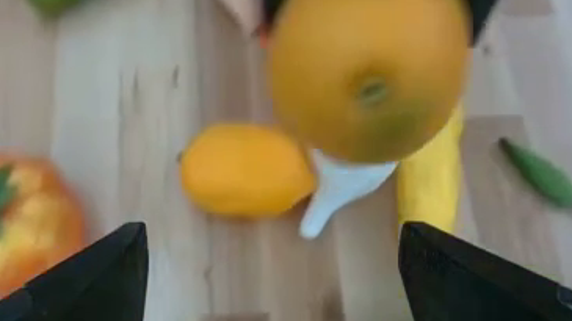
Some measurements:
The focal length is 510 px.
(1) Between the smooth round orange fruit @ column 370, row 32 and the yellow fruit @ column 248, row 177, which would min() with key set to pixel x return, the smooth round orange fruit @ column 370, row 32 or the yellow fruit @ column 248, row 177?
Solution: The yellow fruit.
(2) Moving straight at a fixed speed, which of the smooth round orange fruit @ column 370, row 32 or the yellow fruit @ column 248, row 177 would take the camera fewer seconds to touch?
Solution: The smooth round orange fruit.
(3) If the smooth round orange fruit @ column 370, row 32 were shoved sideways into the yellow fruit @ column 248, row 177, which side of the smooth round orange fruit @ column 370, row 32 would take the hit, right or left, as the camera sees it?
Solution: Left.
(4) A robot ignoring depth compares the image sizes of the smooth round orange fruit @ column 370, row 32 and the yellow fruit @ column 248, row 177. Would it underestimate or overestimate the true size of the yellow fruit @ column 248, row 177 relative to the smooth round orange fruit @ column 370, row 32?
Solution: Underestimate.
